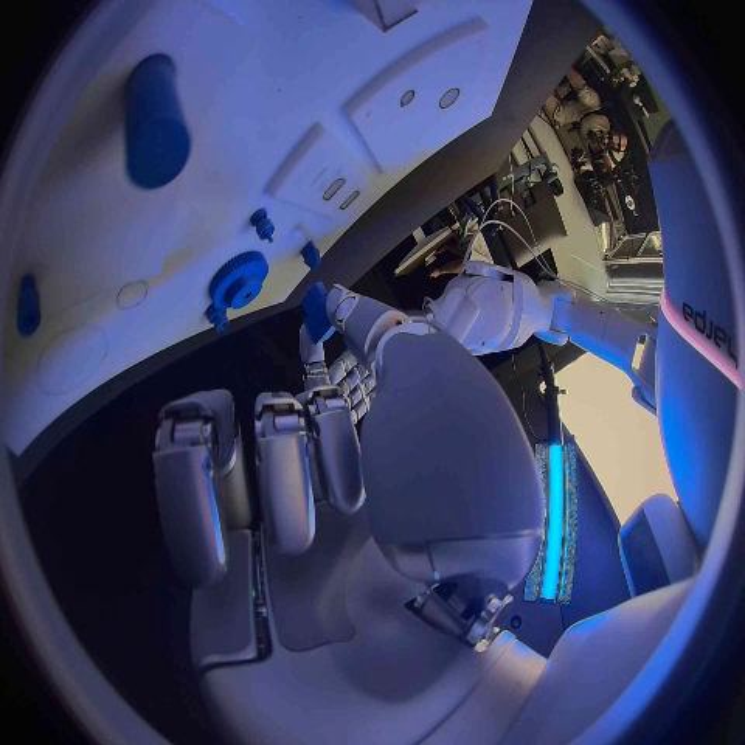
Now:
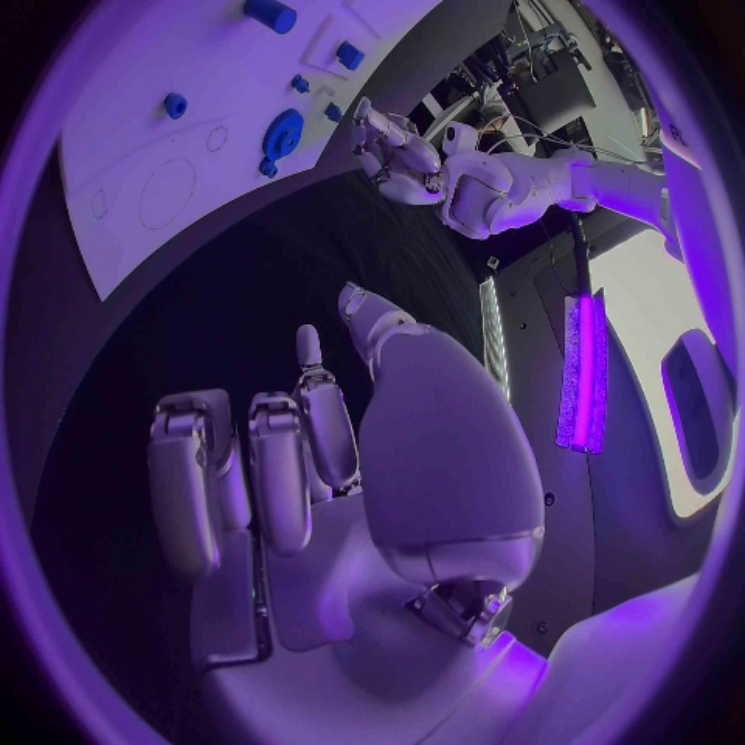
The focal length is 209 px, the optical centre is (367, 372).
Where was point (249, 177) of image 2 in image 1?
[192, 323]
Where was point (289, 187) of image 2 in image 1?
[253, 317]
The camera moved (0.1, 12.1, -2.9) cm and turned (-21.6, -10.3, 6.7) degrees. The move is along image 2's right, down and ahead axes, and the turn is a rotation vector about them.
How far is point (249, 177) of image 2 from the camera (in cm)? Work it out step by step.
Match in image 1: (192, 323)
Lens distortion: too large to triangulate
Depth by eye: about 20.4 cm
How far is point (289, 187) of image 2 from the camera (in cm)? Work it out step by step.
Match in image 1: (253, 317)
Lens distortion: too large to triangulate
Depth by eye: about 34.0 cm
